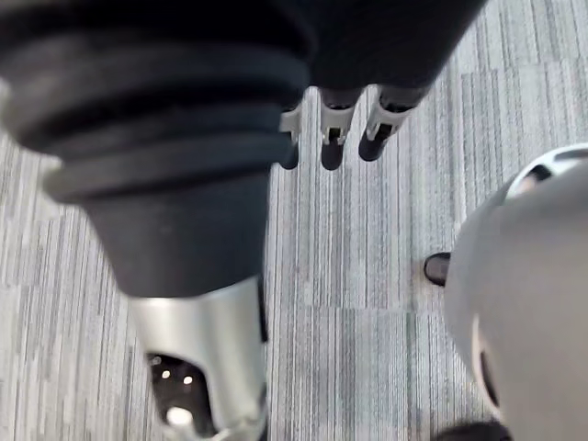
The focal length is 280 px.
deeper of the surface at <492, 318> and the surface at <141, 281>:
the surface at <492, 318>
farther from lens, the surface at <131, 127> or the surface at <505, 75>:
the surface at <505, 75>
lens-to-surface at <56, 290> distance:
35in
the surface at <419, 110> depth value:
22in
real distance the surface at <131, 127> to the surface at <56, 290>:
45in
